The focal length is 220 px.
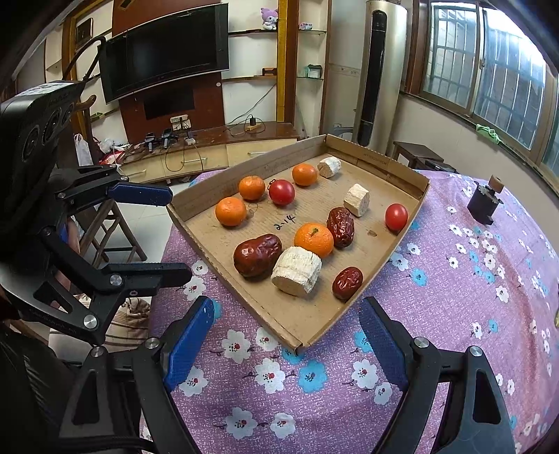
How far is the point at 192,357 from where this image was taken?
0.079 metres

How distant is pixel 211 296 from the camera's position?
0.577 feet

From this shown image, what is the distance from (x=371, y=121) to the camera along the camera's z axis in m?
1.550

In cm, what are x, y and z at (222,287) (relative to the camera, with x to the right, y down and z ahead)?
(-5.6, 4.2, 18.5)

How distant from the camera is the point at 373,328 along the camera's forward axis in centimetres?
9.3

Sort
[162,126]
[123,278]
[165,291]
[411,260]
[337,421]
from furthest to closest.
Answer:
[162,126] > [411,260] > [165,291] > [337,421] > [123,278]

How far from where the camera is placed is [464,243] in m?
0.241

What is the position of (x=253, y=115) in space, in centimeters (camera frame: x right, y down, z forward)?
(-30.7, -120.6, 181.0)

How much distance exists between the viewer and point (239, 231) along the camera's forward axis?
0.227 metres

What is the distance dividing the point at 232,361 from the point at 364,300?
0.352 feet

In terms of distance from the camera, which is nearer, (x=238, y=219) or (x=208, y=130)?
(x=238, y=219)

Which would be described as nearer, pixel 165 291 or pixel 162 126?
pixel 165 291

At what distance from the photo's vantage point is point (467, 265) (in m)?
0.212

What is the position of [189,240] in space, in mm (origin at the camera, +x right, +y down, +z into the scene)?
(-94, 0, 197)

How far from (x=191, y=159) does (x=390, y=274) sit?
175.6 cm

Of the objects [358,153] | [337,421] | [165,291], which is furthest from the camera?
[358,153]

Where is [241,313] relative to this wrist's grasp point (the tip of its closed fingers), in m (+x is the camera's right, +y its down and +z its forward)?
(-0.038, 0.026, 0.045)

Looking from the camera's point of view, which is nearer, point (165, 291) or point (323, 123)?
point (165, 291)

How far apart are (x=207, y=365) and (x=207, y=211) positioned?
0.178 metres

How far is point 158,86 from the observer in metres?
1.309

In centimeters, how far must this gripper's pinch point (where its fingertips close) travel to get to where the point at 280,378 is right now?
6.7

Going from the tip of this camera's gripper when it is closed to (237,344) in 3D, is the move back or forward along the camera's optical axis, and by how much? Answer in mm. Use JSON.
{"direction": "forward", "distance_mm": 23}

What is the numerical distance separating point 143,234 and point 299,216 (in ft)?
4.840

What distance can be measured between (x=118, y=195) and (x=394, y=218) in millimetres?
276

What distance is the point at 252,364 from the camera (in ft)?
0.468

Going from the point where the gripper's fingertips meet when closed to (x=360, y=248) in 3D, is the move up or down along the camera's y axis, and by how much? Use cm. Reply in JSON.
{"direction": "up", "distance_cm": 2.8}

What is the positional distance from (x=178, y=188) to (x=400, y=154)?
5.975 ft
